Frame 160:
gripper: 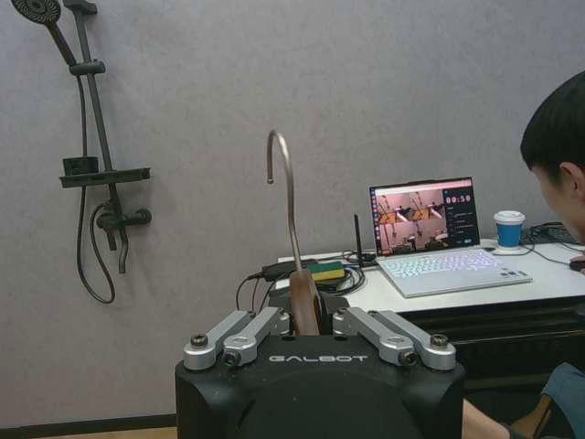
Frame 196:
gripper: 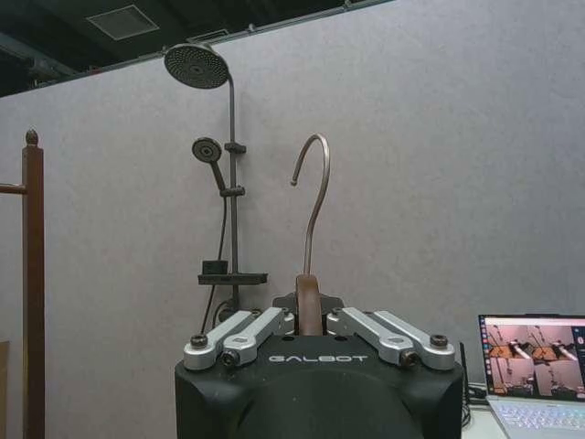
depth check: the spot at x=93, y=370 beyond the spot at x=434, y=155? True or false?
true
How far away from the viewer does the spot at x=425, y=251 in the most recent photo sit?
1.32 meters
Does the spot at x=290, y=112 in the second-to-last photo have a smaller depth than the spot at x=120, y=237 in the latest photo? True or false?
true
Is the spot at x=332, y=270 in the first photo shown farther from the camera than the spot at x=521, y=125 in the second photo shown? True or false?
false
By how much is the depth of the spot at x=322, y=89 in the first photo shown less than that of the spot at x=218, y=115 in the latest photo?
0.38 meters
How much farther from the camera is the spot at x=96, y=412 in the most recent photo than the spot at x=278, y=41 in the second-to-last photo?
0.56 meters
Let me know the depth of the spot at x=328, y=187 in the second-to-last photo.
1.33 meters
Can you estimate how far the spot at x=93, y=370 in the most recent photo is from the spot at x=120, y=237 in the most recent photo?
0.69 meters
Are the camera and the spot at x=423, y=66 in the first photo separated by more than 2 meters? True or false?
false
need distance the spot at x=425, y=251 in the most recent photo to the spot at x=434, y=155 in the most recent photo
0.36 meters
